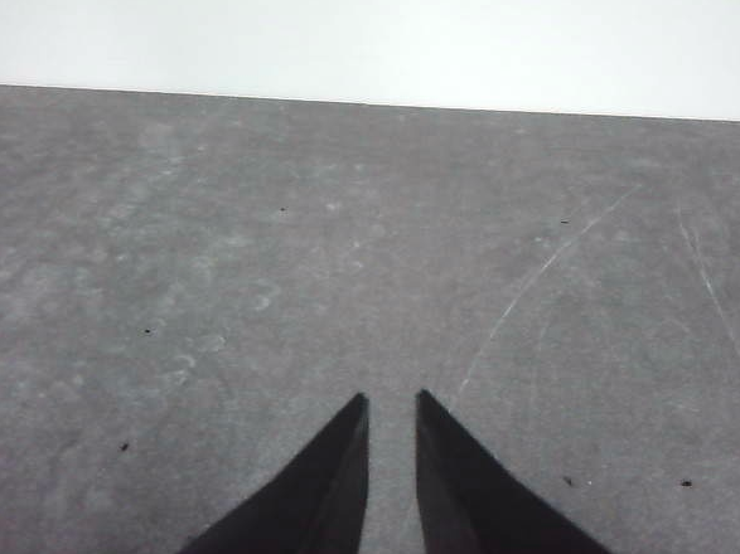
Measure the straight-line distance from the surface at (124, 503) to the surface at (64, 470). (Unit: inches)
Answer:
It comes to 1.3 inches.
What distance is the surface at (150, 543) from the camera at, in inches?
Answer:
8.8 inches or so.
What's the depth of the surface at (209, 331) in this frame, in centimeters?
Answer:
That's 33.0 centimeters.
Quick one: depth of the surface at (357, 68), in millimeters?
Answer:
It's about 664 millimeters away.
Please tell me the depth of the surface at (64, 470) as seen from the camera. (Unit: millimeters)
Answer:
I'd say 250 millimeters.
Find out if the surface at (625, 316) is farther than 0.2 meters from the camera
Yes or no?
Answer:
yes
